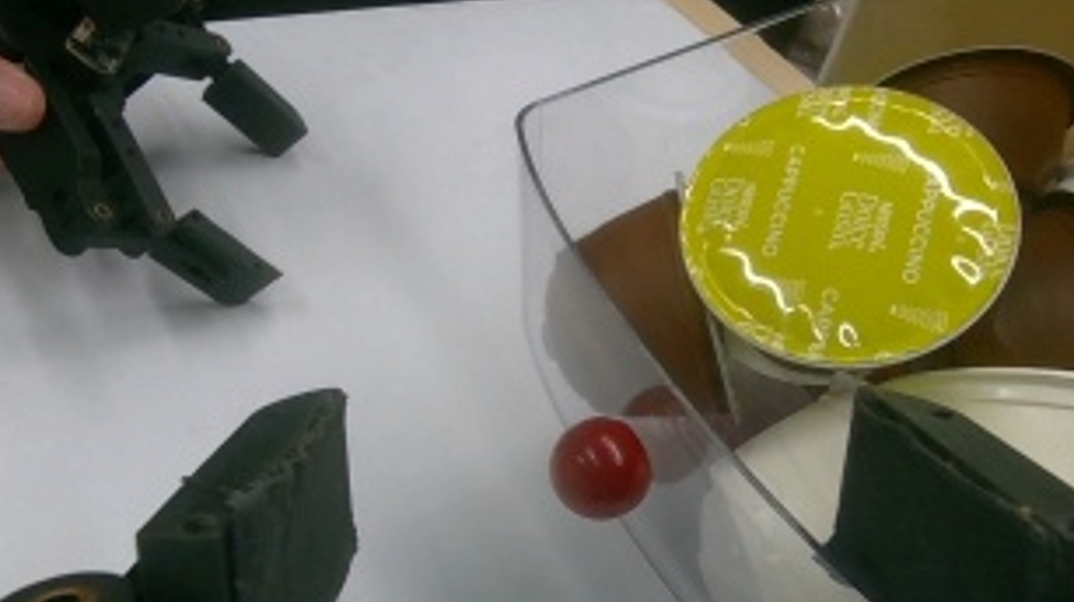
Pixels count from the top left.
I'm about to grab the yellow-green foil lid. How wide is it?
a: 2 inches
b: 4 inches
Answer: a
